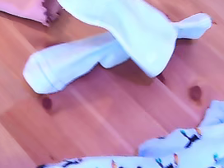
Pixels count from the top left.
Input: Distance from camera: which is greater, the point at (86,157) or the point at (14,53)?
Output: point at (14,53)
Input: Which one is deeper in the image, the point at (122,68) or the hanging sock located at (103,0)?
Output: point at (122,68)
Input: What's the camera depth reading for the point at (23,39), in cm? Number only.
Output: 48.6
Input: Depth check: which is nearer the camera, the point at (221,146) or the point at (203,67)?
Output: point at (221,146)
